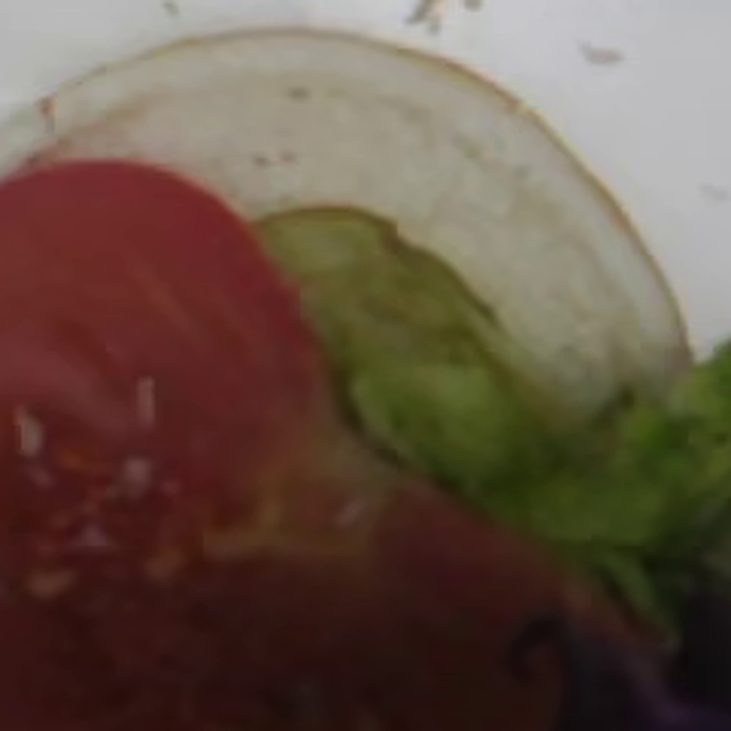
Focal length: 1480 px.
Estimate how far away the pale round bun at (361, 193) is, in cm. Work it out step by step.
Physical span ≈ 6.4 cm
Edge pixels: (35, 103), (661, 277)
Span in pixels = √((661 - 35)² + (277 - 103)²) = 650 px
Distance = focal length · physical span / span in pixels = 1480 · 6.4 / 650 = 14.6 cm
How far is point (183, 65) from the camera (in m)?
0.145
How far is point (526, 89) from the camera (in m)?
0.159
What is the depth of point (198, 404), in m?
0.137
